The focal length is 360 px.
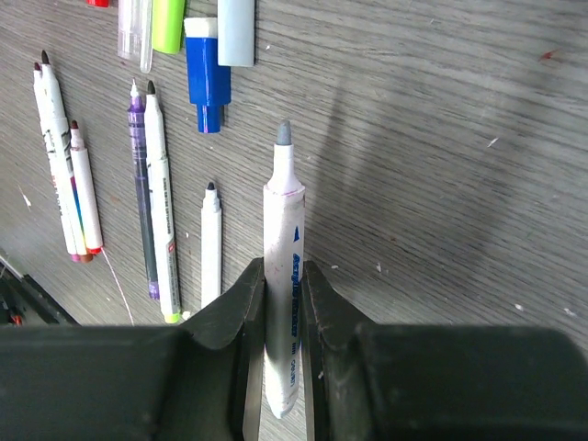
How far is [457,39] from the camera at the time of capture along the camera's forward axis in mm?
95

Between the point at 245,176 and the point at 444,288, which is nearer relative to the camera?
the point at 444,288

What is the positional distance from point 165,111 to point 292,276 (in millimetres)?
105

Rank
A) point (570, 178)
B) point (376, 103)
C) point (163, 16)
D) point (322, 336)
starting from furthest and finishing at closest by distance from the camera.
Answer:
point (163, 16)
point (376, 103)
point (570, 178)
point (322, 336)

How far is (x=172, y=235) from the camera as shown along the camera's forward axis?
0.191 metres

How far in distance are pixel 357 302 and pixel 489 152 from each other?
0.073 m

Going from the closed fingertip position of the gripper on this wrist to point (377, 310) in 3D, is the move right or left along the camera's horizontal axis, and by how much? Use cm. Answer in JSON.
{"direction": "right", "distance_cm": 3.6}

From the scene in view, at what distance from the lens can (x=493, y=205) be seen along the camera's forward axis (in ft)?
0.340

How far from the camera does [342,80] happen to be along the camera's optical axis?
0.116m

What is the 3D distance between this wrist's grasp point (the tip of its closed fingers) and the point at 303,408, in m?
0.085

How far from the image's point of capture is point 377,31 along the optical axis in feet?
0.346

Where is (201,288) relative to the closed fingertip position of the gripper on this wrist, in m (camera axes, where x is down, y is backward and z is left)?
(0.018, -0.050, 0.046)

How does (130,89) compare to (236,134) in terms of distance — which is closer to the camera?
(236,134)

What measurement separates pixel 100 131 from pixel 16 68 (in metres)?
0.090

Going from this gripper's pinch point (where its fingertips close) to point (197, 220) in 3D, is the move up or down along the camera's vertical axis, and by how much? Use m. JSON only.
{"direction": "up", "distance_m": 0.020}

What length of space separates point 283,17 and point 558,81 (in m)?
0.083

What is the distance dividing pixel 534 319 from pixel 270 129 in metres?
0.108

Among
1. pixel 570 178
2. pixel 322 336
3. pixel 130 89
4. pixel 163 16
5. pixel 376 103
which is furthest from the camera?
pixel 130 89

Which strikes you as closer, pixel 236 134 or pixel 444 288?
pixel 444 288

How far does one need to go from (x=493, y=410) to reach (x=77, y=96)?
0.239 metres

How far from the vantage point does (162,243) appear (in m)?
0.190

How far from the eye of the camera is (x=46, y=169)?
10.14 inches

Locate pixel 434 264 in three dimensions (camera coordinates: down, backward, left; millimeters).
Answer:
(13, -120, -48)

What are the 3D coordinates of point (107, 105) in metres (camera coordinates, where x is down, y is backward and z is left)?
(-0.064, -0.191, 0.097)

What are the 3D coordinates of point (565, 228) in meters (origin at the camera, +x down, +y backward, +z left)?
(0.001, -0.096, -0.074)

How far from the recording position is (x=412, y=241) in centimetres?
12.1

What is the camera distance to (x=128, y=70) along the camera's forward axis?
17.2 centimetres
